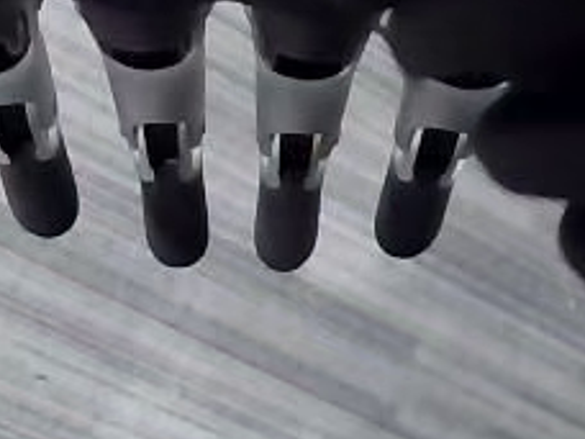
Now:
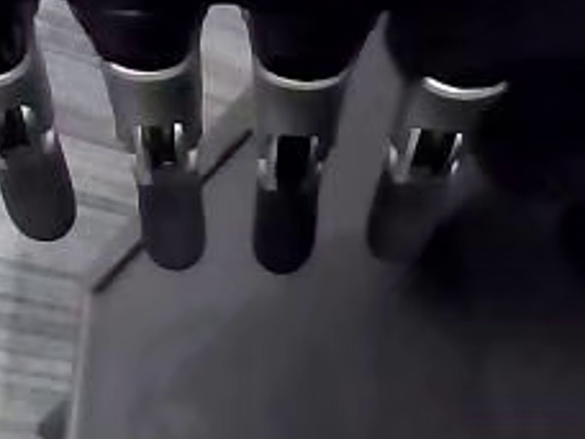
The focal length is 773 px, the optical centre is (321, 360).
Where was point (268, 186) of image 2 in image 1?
on the gripper
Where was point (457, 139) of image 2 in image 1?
on the gripper
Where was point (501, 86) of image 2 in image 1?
on the gripper
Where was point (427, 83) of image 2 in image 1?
on the gripper
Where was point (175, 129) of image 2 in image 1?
on the gripper
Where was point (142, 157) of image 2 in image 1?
on the gripper
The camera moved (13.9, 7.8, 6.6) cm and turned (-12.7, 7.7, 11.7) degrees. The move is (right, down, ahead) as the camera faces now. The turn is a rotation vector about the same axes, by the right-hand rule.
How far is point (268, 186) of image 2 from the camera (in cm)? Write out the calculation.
Same point in image 1: it moves with the camera, so can't triangulate
Estimated depth ≈ 16.5 cm
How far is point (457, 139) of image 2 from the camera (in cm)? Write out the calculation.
Same point in image 1: it moves with the camera, so can't triangulate
Estimated depth ≈ 12.8 cm
